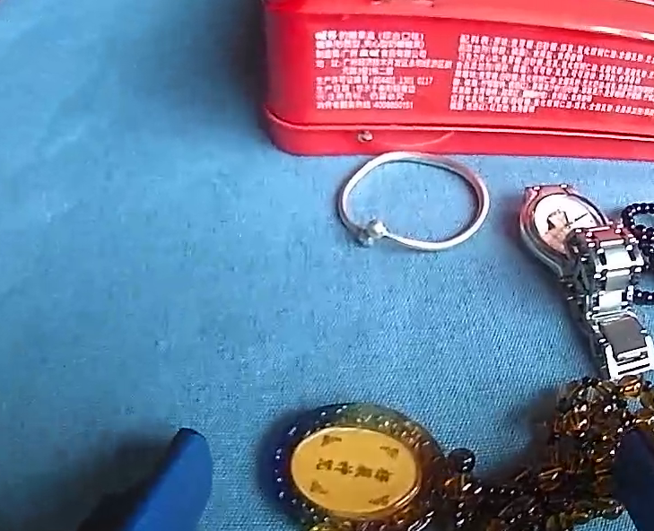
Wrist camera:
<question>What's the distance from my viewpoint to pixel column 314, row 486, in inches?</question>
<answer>4.4in</answer>
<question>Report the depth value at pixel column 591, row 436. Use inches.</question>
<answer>4.4in</answer>
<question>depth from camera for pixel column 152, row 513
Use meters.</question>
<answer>0.088m</answer>
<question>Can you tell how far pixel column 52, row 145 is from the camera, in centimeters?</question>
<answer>20.4cm</answer>
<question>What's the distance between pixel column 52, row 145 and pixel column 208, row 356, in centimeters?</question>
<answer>12.7cm</answer>
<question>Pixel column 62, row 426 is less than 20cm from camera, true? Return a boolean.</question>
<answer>true</answer>
